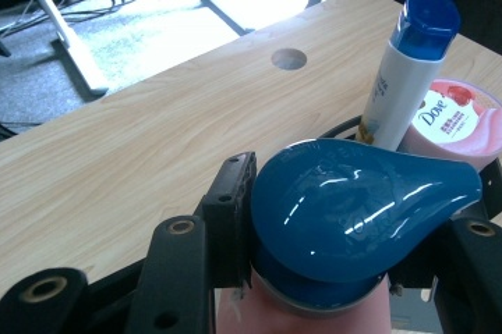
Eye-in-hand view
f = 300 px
I want to know how far the glossy blue teardrop cap at pixel (359, 202) is from the camera. (Unit: cm)
Answer:
7.3
Does the glossy blue teardrop cap at pixel (359, 202) surpass 3 centimetres in width? Return a boolean.
Answer:
True
What's the depth to the pink Dove jar at pixel (463, 121), in cm?
Answer:
26.3
